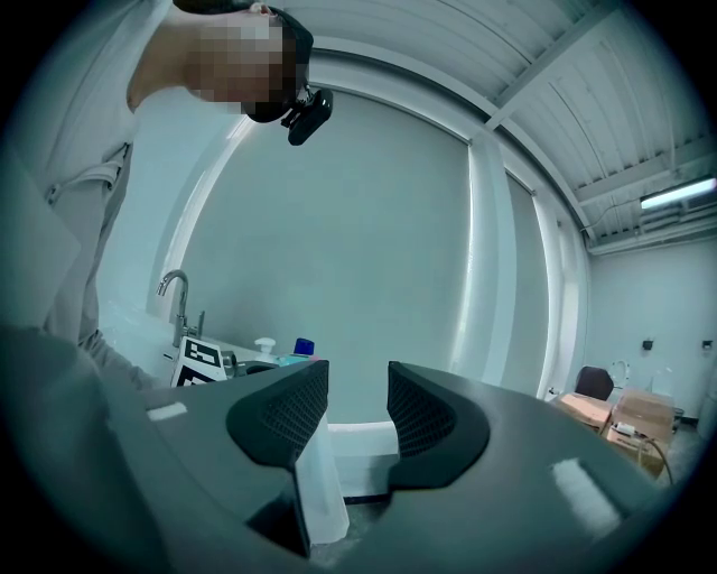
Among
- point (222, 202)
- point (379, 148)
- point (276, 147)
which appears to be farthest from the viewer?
point (379, 148)

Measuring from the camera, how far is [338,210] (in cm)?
76.7

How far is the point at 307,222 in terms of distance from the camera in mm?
729

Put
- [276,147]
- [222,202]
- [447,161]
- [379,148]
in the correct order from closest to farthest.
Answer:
[222,202]
[276,147]
[379,148]
[447,161]

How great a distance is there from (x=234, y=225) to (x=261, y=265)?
0.24 meters

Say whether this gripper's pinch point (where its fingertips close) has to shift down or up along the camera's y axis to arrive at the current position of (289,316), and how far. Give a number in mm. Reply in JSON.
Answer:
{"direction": "down", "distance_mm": 88}

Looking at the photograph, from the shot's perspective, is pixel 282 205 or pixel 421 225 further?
pixel 421 225

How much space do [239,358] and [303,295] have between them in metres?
0.35

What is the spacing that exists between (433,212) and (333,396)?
1.09 meters

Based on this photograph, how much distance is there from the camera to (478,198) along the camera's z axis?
3.098ft

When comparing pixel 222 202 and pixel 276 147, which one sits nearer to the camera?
pixel 222 202

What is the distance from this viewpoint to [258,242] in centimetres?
67.1

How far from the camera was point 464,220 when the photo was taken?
0.95 metres

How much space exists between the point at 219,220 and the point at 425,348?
1.19 m

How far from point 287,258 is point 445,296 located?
82.0cm

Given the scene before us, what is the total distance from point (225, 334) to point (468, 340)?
121.2 centimetres

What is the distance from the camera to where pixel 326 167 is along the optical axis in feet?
2.53

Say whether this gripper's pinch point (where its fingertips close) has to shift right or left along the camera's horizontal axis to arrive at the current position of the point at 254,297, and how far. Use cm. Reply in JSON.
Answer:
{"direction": "left", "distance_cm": 43.6}

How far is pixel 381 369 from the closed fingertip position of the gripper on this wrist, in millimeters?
735

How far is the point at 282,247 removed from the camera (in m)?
0.69

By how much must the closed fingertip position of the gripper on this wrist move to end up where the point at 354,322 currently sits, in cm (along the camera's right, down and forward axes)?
(-1.5, 12.1, 63.2)

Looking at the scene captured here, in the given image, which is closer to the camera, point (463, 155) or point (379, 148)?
point (379, 148)

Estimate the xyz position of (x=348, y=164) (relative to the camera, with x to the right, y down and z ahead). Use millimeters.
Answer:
(-57, -641, 802)

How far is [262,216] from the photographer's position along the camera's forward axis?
68.3cm

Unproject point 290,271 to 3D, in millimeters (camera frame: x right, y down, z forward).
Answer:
(-295, -49, 695)

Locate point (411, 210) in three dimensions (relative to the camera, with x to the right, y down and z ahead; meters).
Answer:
(0.285, -0.399, 0.863)

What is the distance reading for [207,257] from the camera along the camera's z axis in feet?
2.00
